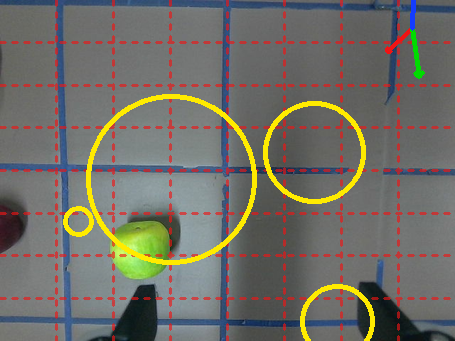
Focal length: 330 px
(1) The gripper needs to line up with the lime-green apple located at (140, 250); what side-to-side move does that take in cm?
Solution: 13 cm left or so.
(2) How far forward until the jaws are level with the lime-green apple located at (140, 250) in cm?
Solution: I'd say 27 cm.
